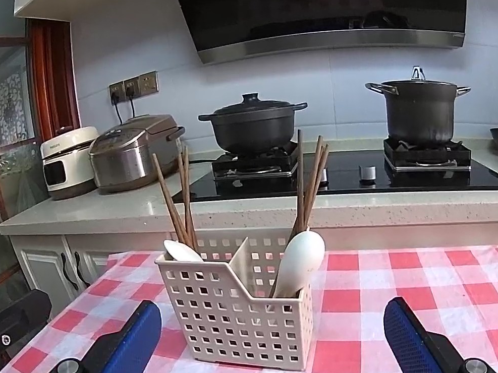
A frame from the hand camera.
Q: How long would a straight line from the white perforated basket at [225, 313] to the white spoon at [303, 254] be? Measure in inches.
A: Roughly 4.1in in a straight line.
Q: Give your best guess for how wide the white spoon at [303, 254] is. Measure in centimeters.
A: Around 3.2cm across.
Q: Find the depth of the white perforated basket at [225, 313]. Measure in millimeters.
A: Close to 310mm.
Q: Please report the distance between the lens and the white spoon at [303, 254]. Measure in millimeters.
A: Close to 282mm.
